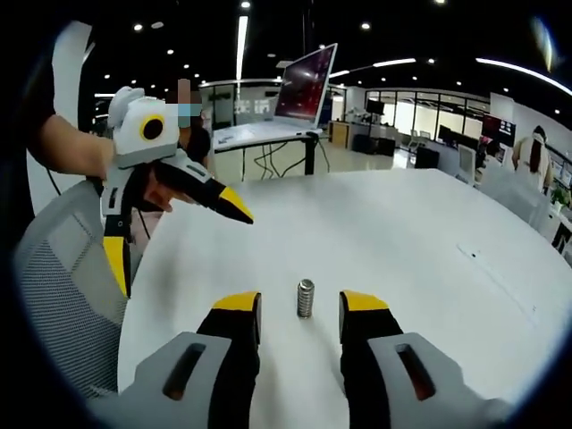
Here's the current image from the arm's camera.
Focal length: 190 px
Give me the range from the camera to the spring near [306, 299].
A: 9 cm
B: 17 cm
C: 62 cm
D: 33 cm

B

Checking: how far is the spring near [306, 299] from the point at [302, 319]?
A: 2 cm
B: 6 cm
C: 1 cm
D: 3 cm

D

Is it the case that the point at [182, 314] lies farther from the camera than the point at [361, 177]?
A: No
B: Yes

A

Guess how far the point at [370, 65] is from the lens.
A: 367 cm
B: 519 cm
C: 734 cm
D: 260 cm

A

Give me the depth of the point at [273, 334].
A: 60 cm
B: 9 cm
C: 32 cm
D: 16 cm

D

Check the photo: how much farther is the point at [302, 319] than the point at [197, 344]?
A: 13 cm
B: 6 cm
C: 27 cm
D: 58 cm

A

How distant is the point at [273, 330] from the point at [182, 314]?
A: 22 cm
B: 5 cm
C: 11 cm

C

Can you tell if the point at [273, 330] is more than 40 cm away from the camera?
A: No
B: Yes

A

